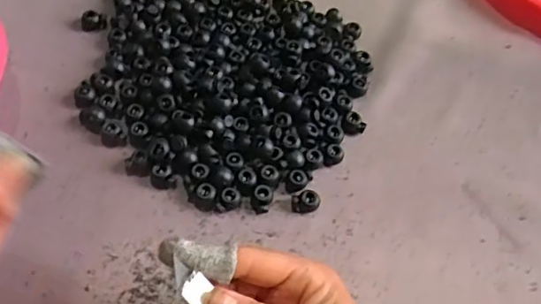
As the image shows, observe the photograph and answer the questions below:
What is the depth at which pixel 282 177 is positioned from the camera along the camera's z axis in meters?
0.395

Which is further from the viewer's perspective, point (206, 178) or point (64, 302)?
point (206, 178)

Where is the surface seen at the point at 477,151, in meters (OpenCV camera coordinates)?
(0.161, 0.000, 0.428)

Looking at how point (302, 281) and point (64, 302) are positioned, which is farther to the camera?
point (64, 302)

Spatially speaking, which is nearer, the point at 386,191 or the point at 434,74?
the point at 386,191

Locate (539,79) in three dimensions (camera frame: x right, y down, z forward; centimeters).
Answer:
(22.7, -6.1, 46.6)

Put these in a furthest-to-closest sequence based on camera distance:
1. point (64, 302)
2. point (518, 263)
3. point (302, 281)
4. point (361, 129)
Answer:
1. point (361, 129)
2. point (518, 263)
3. point (64, 302)
4. point (302, 281)

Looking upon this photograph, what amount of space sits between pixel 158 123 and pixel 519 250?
0.898 feet

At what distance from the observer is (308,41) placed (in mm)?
456

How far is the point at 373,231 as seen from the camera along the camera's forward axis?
1.264 feet

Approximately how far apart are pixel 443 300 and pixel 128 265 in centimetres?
20.9

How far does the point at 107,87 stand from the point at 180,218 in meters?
0.121

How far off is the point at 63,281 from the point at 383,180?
23.2 cm

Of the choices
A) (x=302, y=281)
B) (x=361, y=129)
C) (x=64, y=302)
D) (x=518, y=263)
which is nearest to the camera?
(x=302, y=281)

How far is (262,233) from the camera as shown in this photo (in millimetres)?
380

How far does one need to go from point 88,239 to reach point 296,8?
254mm

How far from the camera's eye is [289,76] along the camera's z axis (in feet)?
1.399

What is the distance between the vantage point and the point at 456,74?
1.510ft

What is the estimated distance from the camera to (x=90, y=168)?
0.392 m

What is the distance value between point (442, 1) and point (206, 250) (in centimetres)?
34.1

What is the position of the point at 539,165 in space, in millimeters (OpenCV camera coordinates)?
(208, 11, 426)

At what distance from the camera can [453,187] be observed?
410mm

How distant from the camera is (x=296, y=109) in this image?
41.7 centimetres
